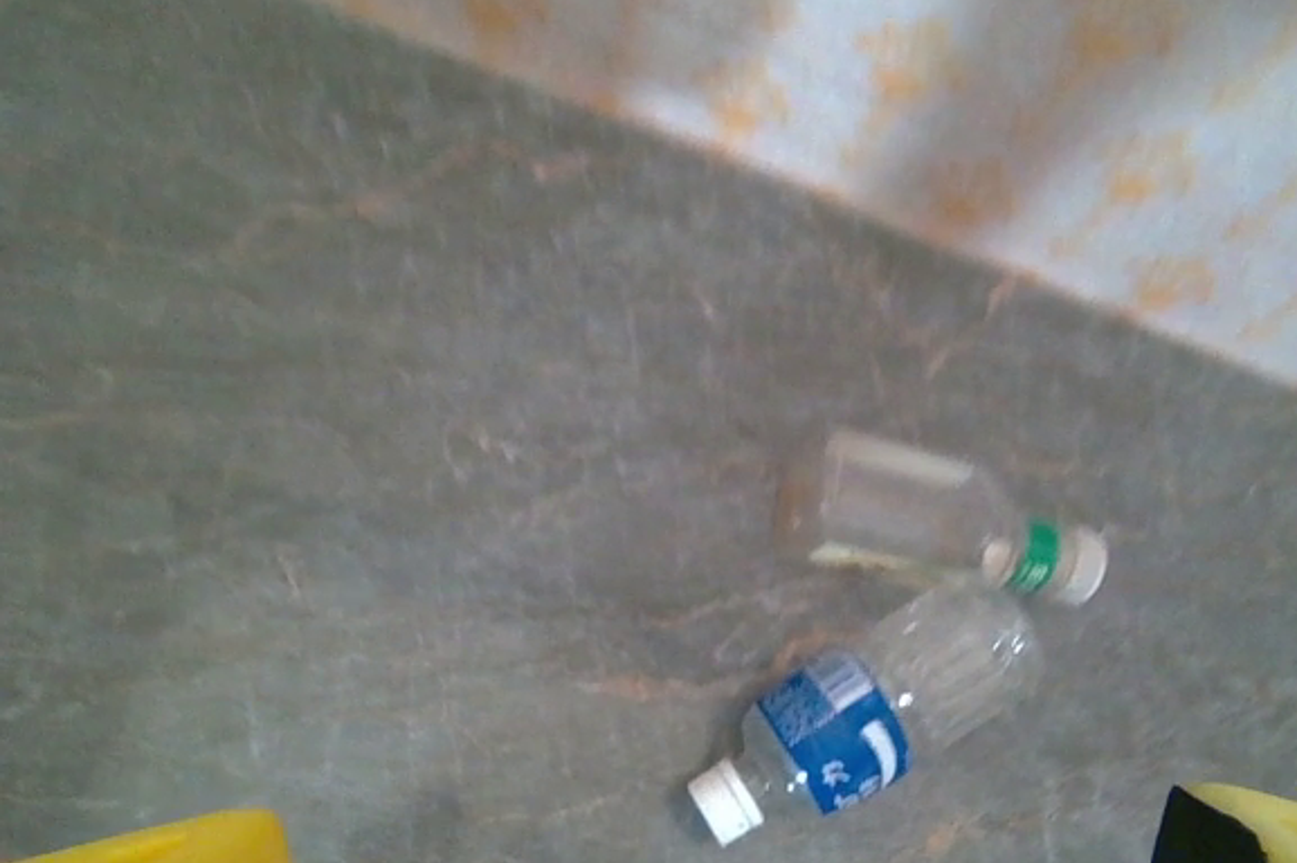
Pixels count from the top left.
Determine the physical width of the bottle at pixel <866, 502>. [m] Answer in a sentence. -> Width-wise, the bottle at pixel <866, 502> comes in at 0.058 m.
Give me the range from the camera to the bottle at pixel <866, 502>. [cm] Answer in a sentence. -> The bottle at pixel <866, 502> sits 40.2 cm from the camera.
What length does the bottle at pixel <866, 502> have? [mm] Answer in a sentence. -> Taking its longest dimension, the bottle at pixel <866, 502> measures about 165 mm.
